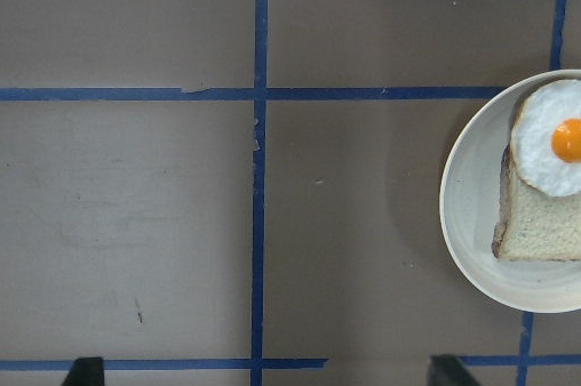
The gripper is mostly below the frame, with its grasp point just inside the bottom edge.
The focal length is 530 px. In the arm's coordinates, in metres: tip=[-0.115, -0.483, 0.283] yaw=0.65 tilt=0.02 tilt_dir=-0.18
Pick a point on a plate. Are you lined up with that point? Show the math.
Plate: pixel (549, 287)
Where the gripper would land: (232, 203)
Error right in the image ≈ 0.272 m
Error up in the image ≈ -0.077 m
Image right, in the arm's axes = (cos(yaw), sin(yaw)) = (cos(0.65), sin(0.65)) = (0.796, 0.605)
Image up, in the arm's axes = (-sin(yaw), cos(yaw)) = (-0.605, 0.796)
Move = error right · image right + error up · image up = 0.272 · (0.796, 0.605) + (-0.077) · (-0.605, 0.796) = (0.263, 0.103) m
New position = tip + move = (-0.115, -0.483) + (0.263, 0.103) = (0.148, -0.380) m
Distance to move = √(0.263² + 0.103²) = 0.282 m
Lined up (within 0.02 m)? 0.282 ≥ 0.02, so no
